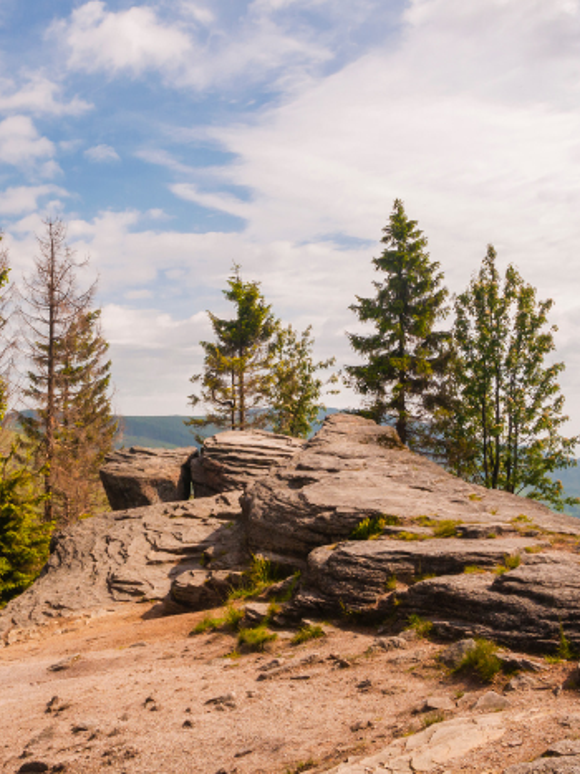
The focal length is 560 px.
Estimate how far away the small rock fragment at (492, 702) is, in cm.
527.7
